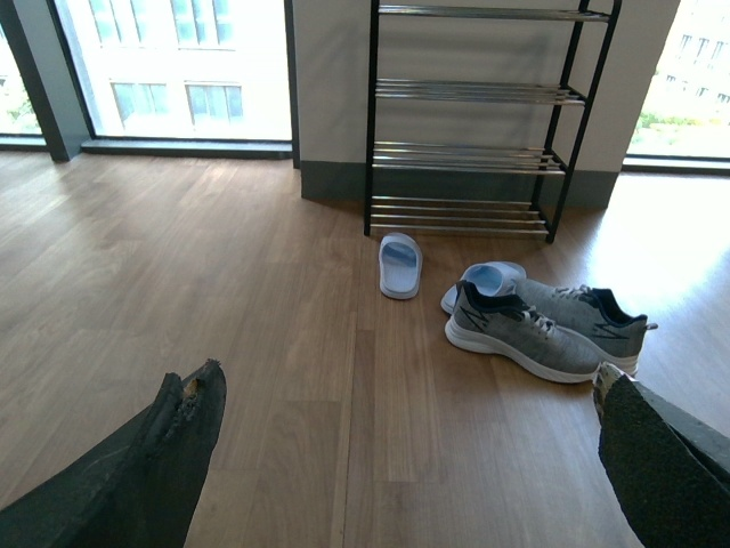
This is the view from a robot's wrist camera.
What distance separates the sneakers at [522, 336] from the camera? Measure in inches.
Around 30.2in
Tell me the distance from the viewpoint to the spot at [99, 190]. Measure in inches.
Around 57.9in
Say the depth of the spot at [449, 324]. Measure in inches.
Around 32.8in
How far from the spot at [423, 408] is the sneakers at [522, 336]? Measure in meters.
Around 0.208m
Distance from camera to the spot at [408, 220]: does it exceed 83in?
No
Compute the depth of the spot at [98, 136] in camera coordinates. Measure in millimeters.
Around 1881mm
